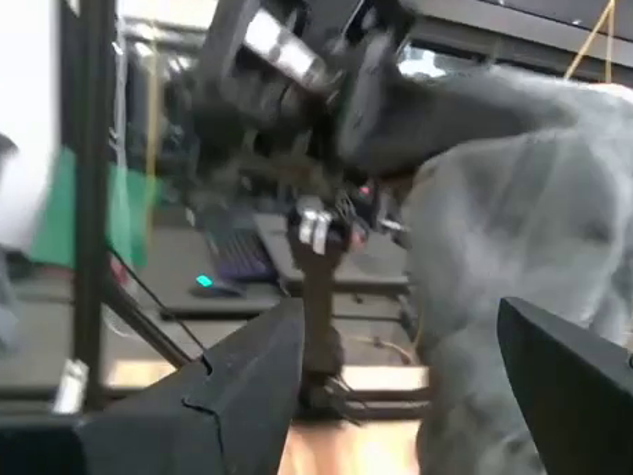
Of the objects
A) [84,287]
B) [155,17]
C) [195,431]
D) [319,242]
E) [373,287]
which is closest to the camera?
[195,431]

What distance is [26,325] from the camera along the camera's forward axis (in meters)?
1.841

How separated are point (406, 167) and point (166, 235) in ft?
4.707

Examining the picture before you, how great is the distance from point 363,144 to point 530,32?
406.2 centimetres

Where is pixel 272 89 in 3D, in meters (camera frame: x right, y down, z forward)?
(-0.018, -0.063, 0.194)

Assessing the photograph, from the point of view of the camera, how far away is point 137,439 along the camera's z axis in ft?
0.140

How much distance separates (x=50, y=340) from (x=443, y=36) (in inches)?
137.24

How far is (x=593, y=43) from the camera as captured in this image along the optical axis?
3.501 meters

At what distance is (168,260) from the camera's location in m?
1.318

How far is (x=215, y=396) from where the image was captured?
0.207 ft

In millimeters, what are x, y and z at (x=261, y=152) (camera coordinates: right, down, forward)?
(-31, -48, 260)

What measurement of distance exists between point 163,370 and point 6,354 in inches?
41.22

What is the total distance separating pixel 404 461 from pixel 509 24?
148.07 inches

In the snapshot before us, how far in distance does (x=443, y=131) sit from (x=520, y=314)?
0.397ft

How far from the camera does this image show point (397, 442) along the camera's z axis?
0.766 meters

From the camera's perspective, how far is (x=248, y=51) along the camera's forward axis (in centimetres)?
17.1

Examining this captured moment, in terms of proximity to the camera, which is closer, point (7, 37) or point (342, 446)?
point (342, 446)

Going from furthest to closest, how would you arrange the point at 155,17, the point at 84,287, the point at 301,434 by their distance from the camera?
the point at 155,17
the point at 301,434
the point at 84,287

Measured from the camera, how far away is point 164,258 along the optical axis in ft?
4.358

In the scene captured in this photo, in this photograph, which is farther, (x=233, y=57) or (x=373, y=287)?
(x=373, y=287)

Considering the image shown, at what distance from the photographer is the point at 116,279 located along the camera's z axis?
2.291 ft

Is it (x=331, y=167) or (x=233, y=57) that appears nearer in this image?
(x=233, y=57)

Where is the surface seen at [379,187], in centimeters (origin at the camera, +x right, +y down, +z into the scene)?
(3.3, -2.6, 22.5)
